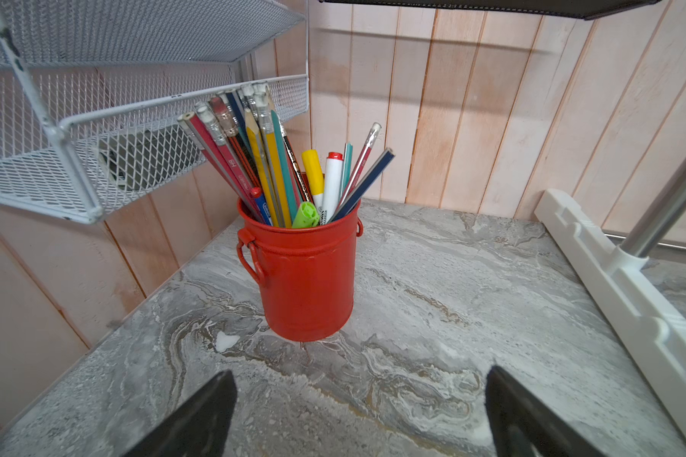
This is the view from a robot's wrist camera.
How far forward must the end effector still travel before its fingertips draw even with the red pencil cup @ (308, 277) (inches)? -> 3.8
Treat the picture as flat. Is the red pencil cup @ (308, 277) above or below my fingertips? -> above
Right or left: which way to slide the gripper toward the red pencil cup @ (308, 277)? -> left
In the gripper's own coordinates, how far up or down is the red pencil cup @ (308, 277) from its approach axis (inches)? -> down by 1.1
